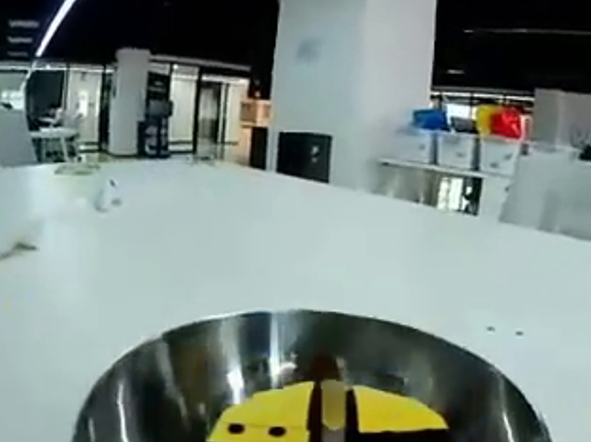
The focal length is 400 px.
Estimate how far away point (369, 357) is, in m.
0.23
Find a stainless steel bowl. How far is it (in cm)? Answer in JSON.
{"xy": [155, 405], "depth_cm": 16.7}
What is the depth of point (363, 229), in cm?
82.7
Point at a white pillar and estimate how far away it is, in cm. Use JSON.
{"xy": [357, 4], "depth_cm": 276.0}
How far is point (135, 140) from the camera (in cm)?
597.0
